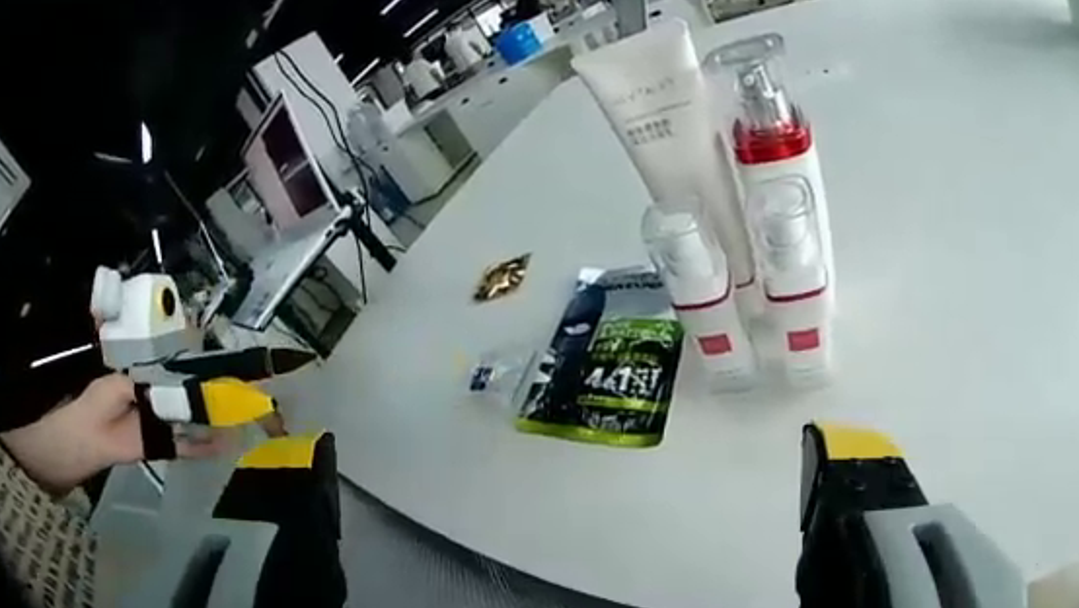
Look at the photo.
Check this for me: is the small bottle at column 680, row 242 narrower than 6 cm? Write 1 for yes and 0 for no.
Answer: 1
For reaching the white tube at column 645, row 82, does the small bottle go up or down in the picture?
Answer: Up.
